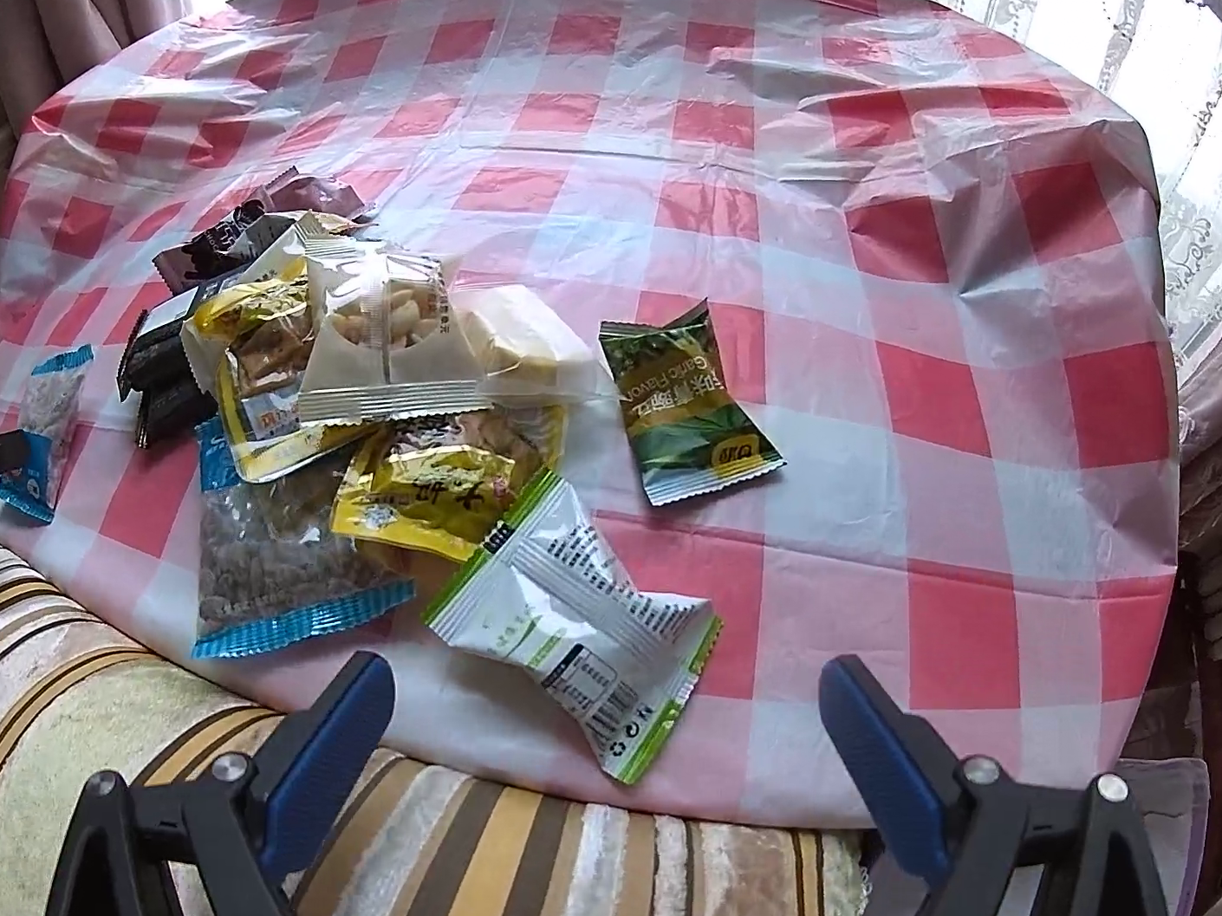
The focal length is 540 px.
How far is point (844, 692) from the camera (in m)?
0.097
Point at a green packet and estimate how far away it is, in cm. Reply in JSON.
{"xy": [692, 408], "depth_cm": 17.7}
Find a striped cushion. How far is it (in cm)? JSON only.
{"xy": [514, 903], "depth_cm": 8.9}
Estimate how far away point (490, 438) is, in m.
0.165
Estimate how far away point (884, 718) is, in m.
0.083
